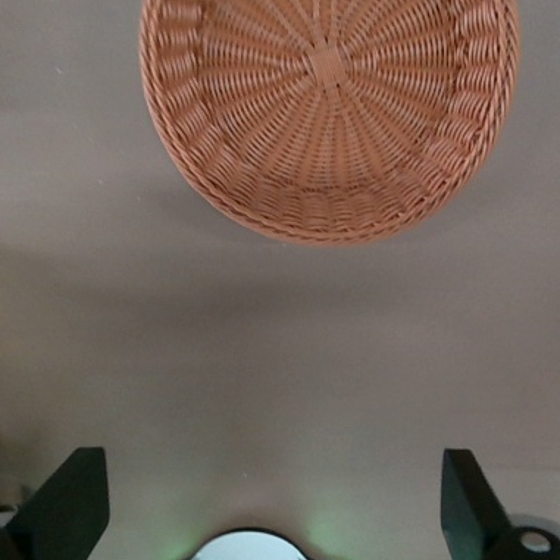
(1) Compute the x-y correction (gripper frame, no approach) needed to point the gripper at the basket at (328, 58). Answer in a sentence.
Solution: To center the basket at (328, 58) on the tool axis, the gripper moves 20 mm right and 179 mm up.
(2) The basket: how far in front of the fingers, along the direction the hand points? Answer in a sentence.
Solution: The forward offset of the basket from the gripper's fingertips along the tool axis is 348 mm.
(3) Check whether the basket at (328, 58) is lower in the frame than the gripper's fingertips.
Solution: No.
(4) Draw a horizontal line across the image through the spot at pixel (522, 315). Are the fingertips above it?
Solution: No.
